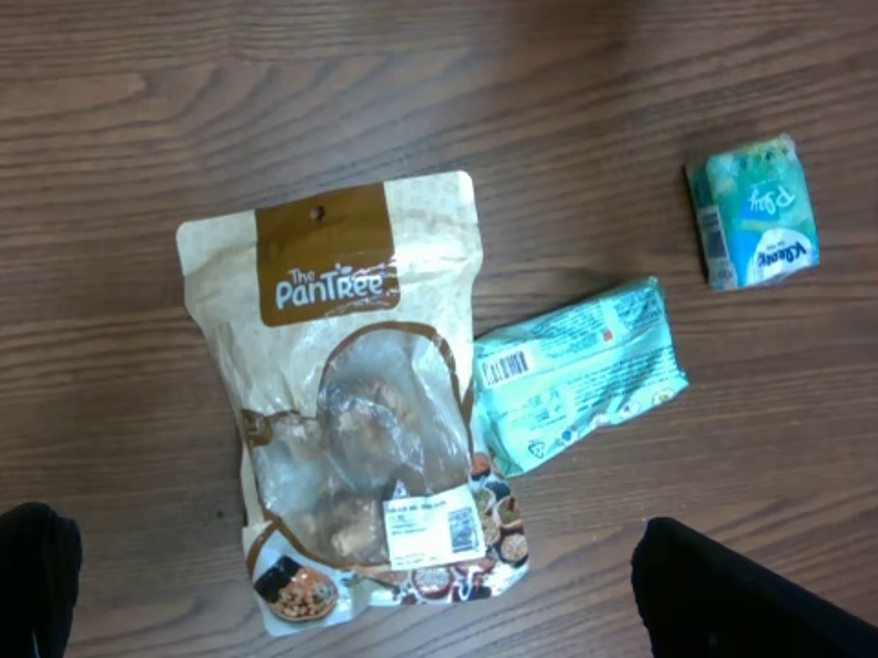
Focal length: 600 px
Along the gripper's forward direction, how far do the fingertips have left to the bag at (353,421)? 17.9 cm.
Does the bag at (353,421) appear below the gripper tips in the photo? No.
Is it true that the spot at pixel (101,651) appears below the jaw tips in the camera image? Yes.
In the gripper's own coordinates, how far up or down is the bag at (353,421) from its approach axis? 10.1 cm down.
